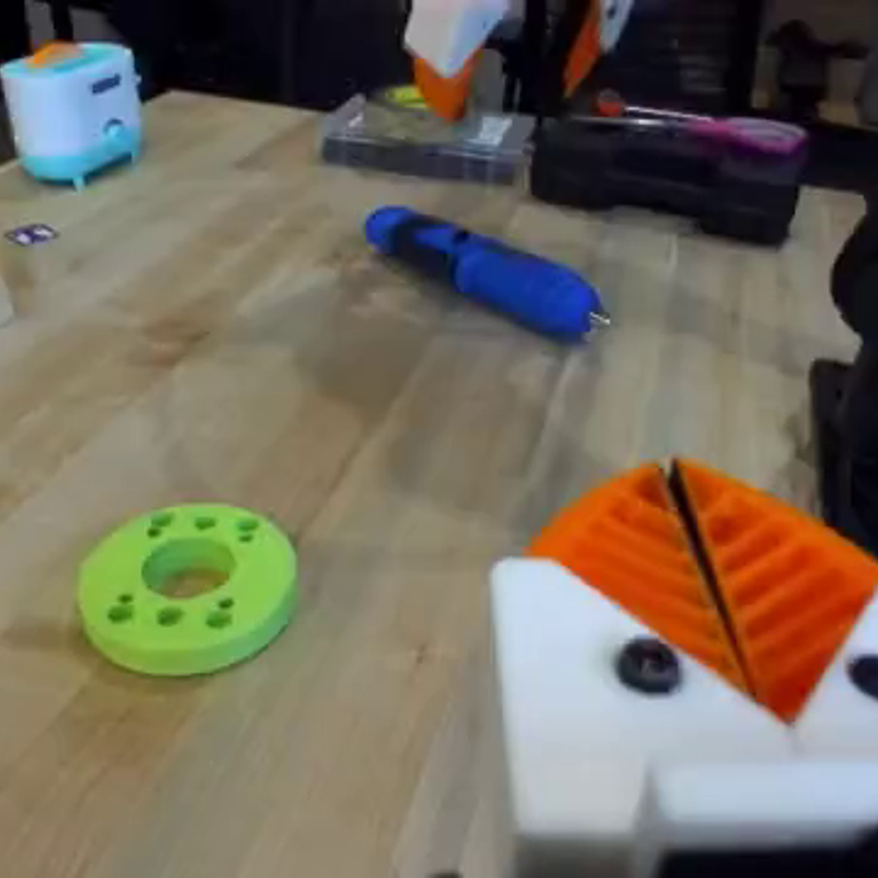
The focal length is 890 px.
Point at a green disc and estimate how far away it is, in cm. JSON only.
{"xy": [189, 571], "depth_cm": 39.5}
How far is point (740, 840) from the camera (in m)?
0.083
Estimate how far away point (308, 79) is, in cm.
163.0
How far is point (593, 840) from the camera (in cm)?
9.0
